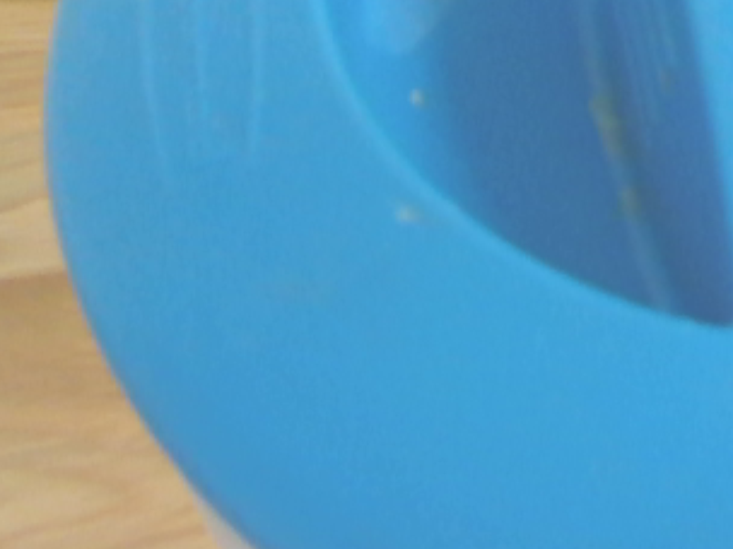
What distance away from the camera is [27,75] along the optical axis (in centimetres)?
40.6

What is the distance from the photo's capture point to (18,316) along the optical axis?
0.370 metres

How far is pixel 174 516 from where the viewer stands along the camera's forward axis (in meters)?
0.341

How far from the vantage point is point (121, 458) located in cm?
35.0

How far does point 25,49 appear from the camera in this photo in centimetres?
41.0

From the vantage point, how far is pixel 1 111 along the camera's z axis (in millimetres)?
401

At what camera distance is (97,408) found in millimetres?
356

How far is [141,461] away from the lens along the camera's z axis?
349 mm

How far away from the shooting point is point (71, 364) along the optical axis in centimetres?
36.2
